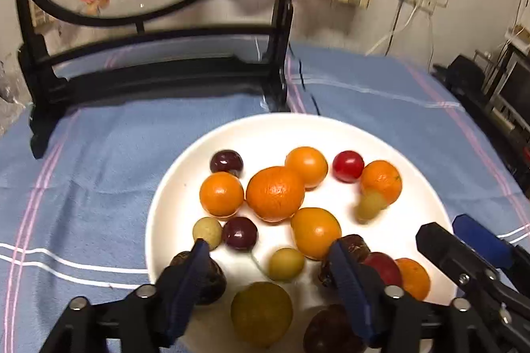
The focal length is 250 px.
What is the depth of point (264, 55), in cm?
30.9
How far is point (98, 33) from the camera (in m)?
0.68
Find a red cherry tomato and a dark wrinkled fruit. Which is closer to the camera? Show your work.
Red cherry tomato: pixel (348, 164), depth ≈ 22.0 cm
Dark wrinkled fruit: pixel (330, 342), depth ≈ 11.1 cm
Depths: 11.1 < 22.0
Closer: dark wrinkled fruit
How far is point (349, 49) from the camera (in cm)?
92.9
